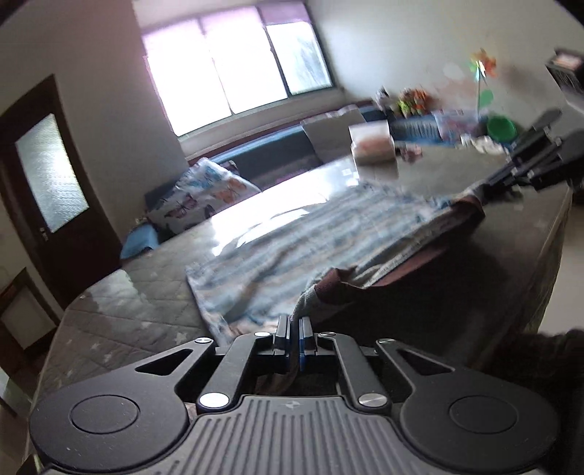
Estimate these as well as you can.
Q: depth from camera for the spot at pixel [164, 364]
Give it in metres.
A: 0.078
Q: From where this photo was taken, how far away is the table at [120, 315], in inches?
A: 16.9
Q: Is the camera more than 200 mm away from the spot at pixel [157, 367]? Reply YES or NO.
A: NO
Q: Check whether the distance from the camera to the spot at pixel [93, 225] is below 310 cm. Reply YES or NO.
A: YES
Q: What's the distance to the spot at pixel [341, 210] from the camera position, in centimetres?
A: 49.4
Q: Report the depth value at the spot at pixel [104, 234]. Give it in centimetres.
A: 183.9
